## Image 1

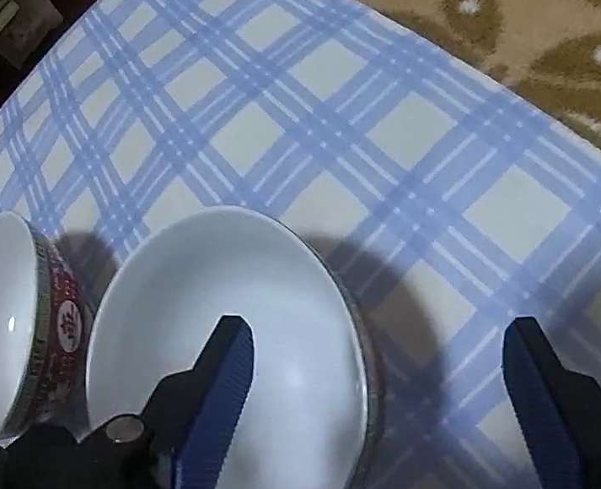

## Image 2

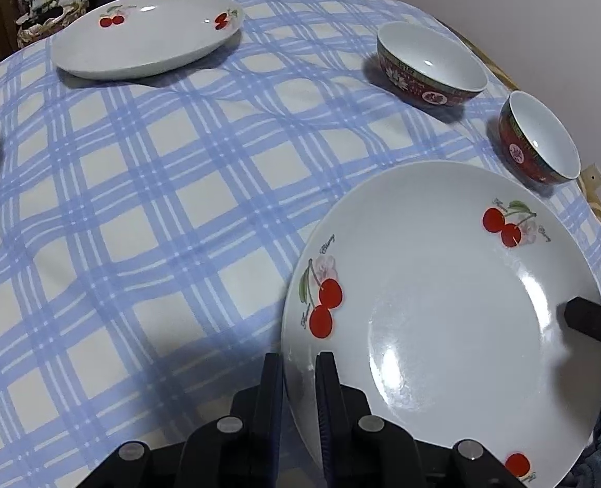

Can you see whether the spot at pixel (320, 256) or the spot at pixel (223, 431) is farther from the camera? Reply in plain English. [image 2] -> The spot at pixel (320, 256), by depth.
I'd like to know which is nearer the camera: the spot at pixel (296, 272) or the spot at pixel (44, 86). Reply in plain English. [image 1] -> The spot at pixel (296, 272) is the nearer one.
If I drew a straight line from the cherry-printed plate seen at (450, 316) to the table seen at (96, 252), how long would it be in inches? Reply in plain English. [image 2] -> Close to 7.6 in.
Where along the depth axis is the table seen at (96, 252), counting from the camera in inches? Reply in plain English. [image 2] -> I'd estimate 5.9 in.
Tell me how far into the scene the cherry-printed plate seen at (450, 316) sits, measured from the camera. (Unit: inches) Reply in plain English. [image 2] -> Somewhere near 5.9 in.
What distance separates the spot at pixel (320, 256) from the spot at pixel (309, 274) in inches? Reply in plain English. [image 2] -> About 0.4 in apart.
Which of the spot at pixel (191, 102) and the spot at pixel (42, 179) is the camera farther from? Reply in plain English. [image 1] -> Farther: the spot at pixel (42, 179)
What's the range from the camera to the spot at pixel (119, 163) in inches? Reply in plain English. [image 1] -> That's 10.9 in.
